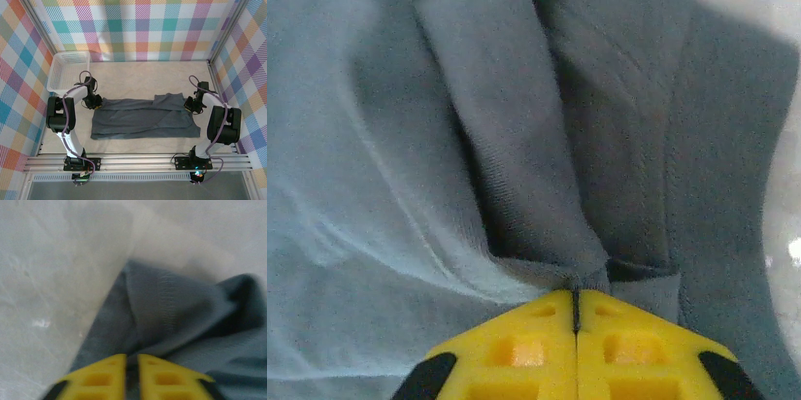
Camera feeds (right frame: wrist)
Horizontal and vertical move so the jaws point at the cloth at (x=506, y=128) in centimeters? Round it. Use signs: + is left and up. (+2, +4)
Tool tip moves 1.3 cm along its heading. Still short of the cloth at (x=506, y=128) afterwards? Yes
